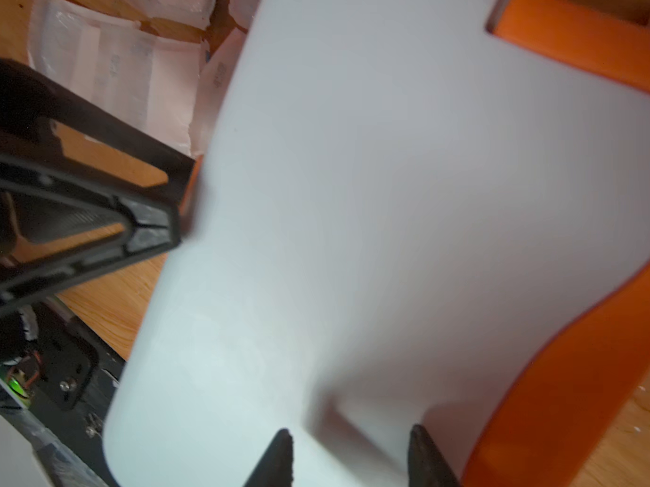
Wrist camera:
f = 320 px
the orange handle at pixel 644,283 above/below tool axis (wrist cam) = 0.048 metres up.
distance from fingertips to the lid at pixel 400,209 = 0.068 metres.
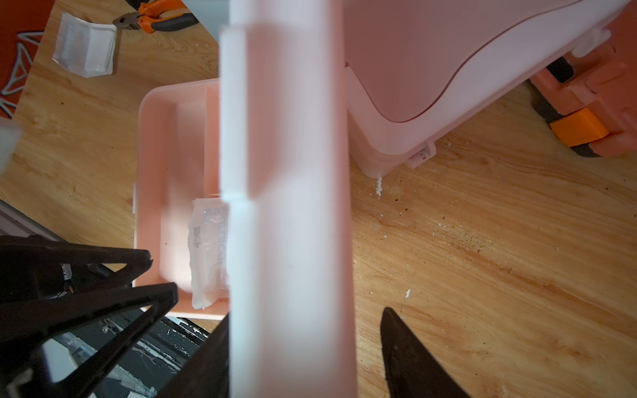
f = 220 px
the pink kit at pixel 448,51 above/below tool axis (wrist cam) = 0.103 metres up.
